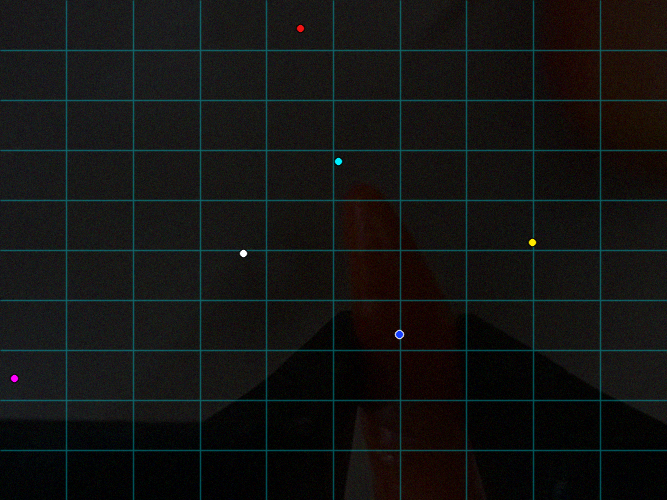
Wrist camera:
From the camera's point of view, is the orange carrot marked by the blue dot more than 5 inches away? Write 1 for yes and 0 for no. 0
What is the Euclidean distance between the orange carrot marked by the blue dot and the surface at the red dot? 2.7 inches.
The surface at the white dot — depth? 4.8 inches.
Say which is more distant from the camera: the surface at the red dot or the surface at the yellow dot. The surface at the yellow dot.
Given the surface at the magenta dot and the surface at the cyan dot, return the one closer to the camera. The surface at the cyan dot.
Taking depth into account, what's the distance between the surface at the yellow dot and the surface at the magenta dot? 6.1 inches.
